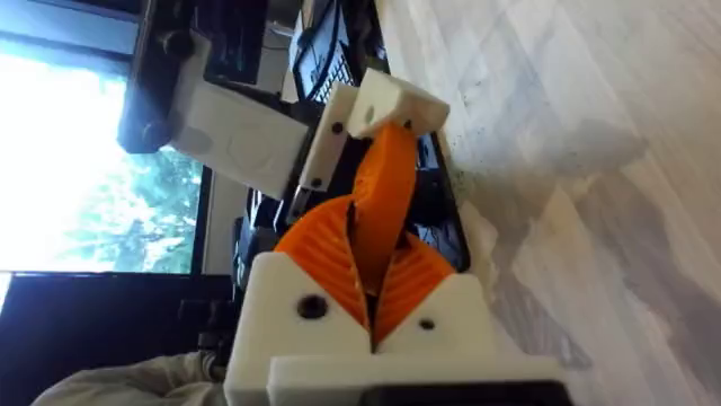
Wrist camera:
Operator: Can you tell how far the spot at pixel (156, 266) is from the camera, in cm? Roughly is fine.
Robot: I'd say 308 centimeters.
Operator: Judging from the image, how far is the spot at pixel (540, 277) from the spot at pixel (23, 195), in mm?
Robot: roughly 3713 millimeters
